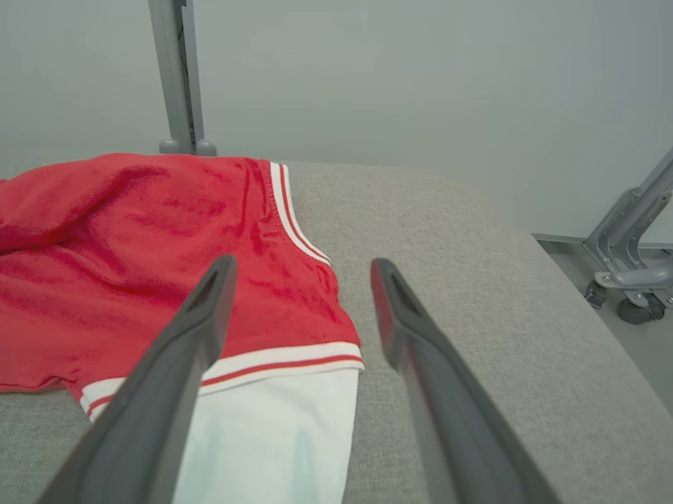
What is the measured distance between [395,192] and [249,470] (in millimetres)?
304

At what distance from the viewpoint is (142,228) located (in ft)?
0.754

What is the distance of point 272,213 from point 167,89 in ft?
1.542

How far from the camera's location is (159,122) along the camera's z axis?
616mm

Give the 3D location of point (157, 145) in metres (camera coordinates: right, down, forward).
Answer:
(-0.353, -0.212, 0.645)

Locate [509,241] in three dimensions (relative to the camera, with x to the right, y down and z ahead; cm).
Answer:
(17.5, -1.2, 36.5)

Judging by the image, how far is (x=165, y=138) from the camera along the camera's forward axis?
640mm

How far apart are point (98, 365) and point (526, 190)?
84.8cm

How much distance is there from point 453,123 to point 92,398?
0.700 m

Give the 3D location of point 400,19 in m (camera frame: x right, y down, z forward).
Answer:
(0.102, -0.373, 0.548)

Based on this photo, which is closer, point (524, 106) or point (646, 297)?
point (524, 106)

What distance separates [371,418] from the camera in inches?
7.92

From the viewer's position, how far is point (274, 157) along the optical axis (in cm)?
69.9

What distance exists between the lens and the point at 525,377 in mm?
244

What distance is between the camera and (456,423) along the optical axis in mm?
65

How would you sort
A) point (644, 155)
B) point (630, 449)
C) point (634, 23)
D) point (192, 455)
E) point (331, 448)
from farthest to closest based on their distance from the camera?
point (644, 155) > point (634, 23) > point (630, 449) > point (331, 448) > point (192, 455)

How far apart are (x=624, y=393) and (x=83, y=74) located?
0.811 meters

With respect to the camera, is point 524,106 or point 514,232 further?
point 524,106

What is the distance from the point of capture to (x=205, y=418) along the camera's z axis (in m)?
0.174

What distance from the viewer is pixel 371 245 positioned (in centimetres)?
30.9

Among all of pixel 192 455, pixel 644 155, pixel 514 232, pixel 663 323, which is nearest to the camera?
pixel 192 455

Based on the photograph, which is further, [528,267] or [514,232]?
[514,232]

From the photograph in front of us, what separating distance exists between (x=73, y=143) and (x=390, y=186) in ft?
2.041
